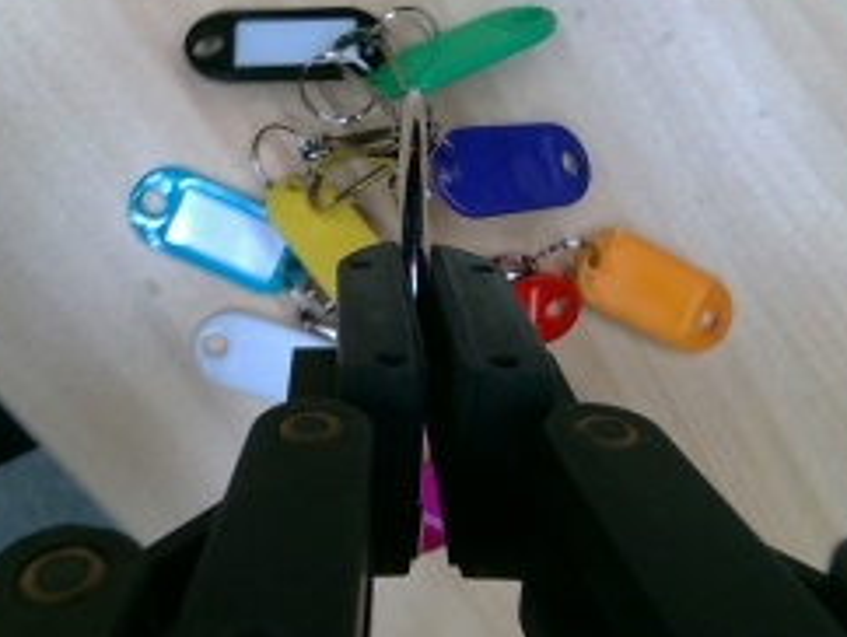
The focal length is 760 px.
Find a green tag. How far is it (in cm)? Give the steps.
Position in the image: (474, 47)
Edge pixels: (378, 89), (550, 11)
Size in the image = sqrt((550 - 378)^2 + (89 - 11)^2) = 189 px
Actual size ≈ 4.5 cm
Depth = focal length * actual size / size in the image = 760 * 4.5 / 189 = 18.1 cm
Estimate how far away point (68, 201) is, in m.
0.193
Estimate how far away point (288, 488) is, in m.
0.066
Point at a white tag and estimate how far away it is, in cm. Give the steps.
Position in the image: (243, 344)
Edge pixels: (246, 394), (268, 323)
Size in the image = sqrt((268 - 246)^2 + (394 - 323)^2) = 74 px
Actual size ≈ 2.0 cm
Depth = focal length * actual size / size in the image = 760 * 2.0 / 74 = 20.5 cm
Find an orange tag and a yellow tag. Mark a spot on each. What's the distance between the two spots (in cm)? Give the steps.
Orange tag: pixel (645, 288), depth ≈ 19.1 cm
Yellow tag: pixel (323, 236), depth ≈ 18.2 cm
Difference in the image plane ≈ 8.2 cm
Depth difference = 19.1 - 18.2 = 0.9 cm
Straight-line distance = sqrt(difference in the image plane^2 + depth difference^2) = sqrt(8.2^2 + 0.9^2) = 8.2 cm
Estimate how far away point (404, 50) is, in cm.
18.7
